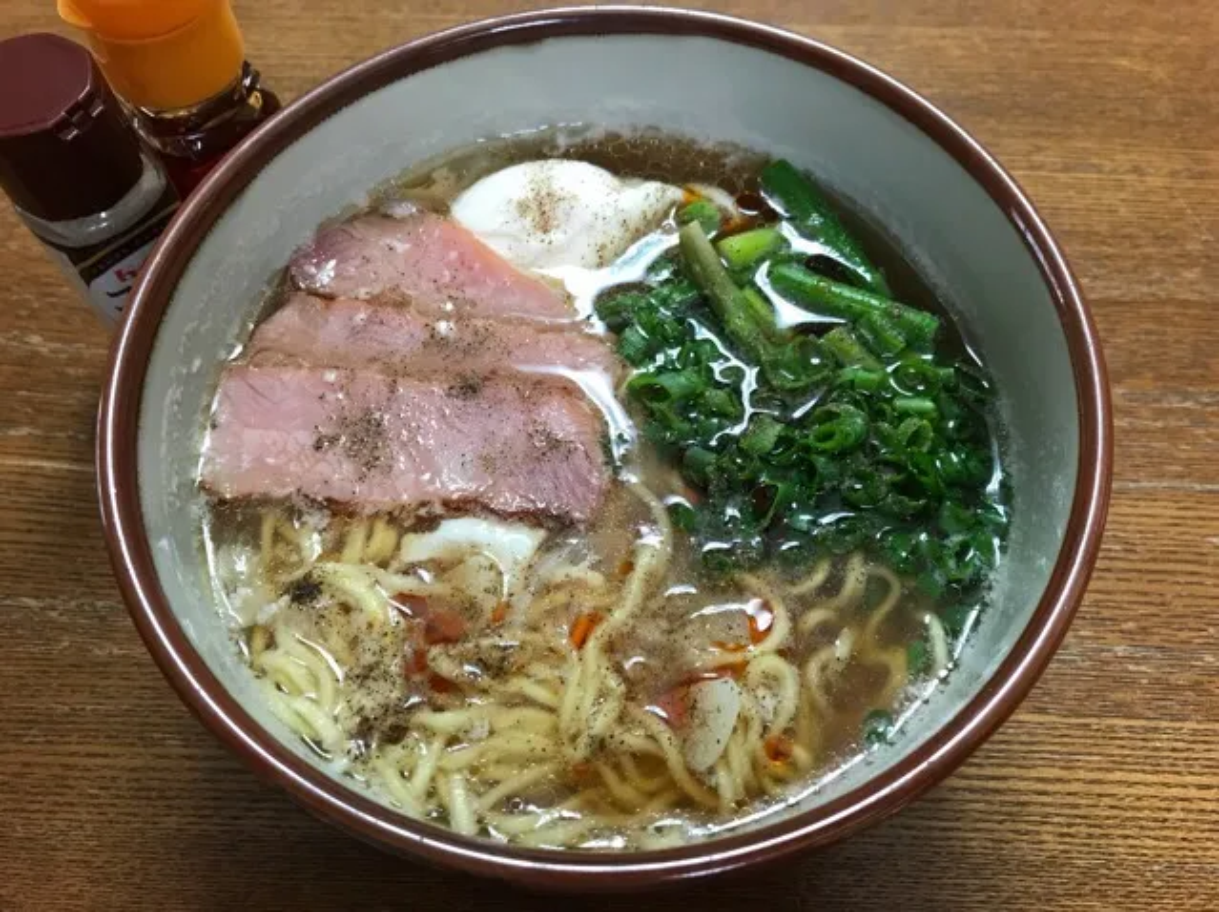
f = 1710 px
What's the physical length of the pink ham slice at (405, 441)?
(1) 4.1 cm
(2) 6.4 cm
(2) 6.4 cm
What's the physical length of the sliced vegetable piece at (851, 302)?
(1) 12.2 cm
(2) 7.7 cm
(3) 4.8 cm
(4) 3.1 cm
(4) 3.1 cm
For a two-finger grasp, how wide is the chopped green onion at (750, 247)? Give it in cm.
0.6 cm
